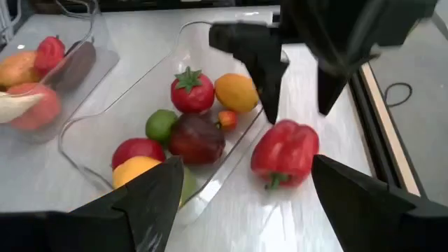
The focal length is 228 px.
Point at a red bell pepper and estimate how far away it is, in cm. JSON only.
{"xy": [285, 154], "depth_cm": 25.7}
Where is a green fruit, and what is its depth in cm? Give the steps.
Position in the image: (161, 125)
Edges: (154, 139), (166, 109)
Size in pixels = √((166 - 154)² + (139 - 109)²) = 32 px
Real size ≈ 4.5 cm
Depth = focal length · real size / size in pixels = 228 · 4.5 / 32 = 32.1 cm
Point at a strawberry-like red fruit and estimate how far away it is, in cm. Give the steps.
Position in the image: (192, 90)
Edges: (171, 90), (213, 90)
Size in pixels = 213 - 171 = 42 px
Real size ≈ 6.1 cm
Depth = focal length · real size / size in pixels = 228 · 6.1 / 42 = 33.1 cm
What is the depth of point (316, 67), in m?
0.418
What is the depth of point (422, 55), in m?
1.603
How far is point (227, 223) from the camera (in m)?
0.285
